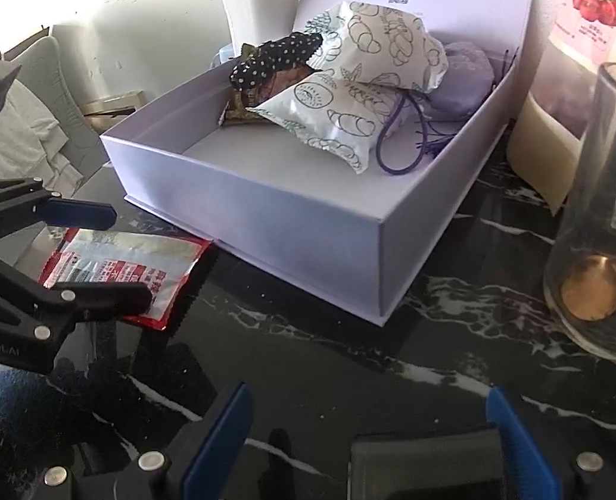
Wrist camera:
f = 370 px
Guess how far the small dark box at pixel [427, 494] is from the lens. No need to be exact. It's about 76 millimetres away.
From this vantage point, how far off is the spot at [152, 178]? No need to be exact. Depth: 209 millimetres.
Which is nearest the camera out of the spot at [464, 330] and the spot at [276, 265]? The spot at [464, 330] is closer to the camera.
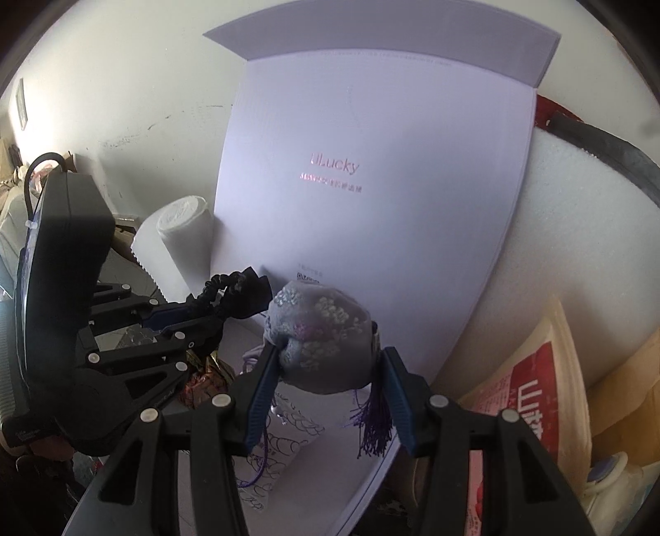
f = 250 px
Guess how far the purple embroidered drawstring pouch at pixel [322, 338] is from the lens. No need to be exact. It's about 101 millimetres away.
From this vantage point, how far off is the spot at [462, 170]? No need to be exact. Depth: 116 millimetres.
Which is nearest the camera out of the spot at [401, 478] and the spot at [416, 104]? The spot at [416, 104] is closer to the camera.
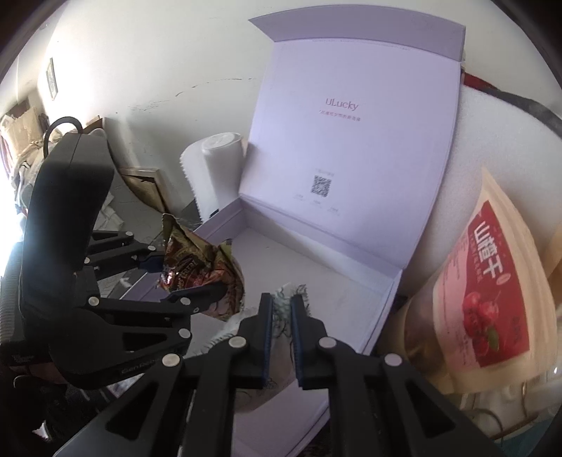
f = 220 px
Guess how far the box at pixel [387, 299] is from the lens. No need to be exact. It's about 186 millimetres away.
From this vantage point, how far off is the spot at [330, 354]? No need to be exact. Depth: 68 millimetres.
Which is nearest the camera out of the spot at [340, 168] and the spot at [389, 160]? The spot at [389, 160] is closer to the camera.
